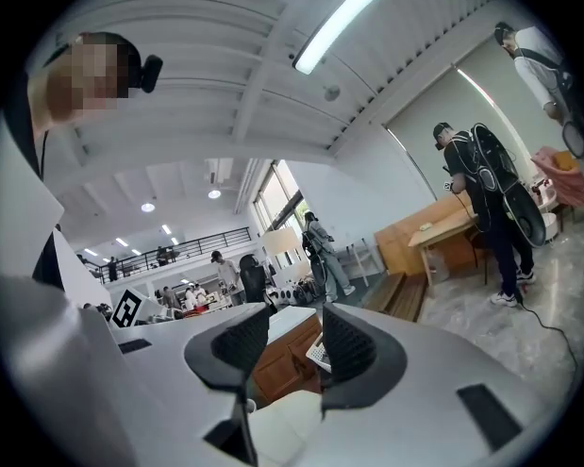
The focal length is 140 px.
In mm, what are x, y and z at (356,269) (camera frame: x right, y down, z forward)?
(1302, 733, 2697)

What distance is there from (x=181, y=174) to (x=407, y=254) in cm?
630.1

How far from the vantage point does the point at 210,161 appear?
12.121ft

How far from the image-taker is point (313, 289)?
9.652ft

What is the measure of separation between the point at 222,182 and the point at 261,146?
3.92 meters

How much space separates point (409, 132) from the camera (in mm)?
1606

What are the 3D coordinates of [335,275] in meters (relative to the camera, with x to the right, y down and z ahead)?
(0.716, 0.689, 2.244)

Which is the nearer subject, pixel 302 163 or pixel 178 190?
pixel 302 163

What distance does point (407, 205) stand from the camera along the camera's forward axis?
193.2 cm

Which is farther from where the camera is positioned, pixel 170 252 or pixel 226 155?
pixel 170 252

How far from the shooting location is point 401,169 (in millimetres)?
1872

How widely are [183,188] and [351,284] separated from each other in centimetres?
613.3

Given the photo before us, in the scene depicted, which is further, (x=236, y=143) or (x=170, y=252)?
(x=170, y=252)

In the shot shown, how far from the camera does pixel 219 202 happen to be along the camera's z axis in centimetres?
603.6

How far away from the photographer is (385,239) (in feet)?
7.49

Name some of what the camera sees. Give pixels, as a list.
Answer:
- seat [278,419]

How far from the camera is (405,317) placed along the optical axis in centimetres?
116.6

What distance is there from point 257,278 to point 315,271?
3.244ft
